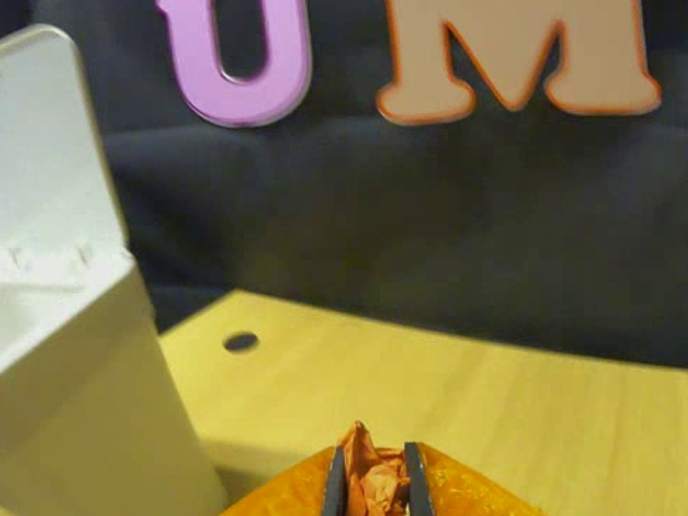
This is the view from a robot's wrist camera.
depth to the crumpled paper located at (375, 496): 4.7 in
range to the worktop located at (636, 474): 12.5 in
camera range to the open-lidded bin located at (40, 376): 6.5 in
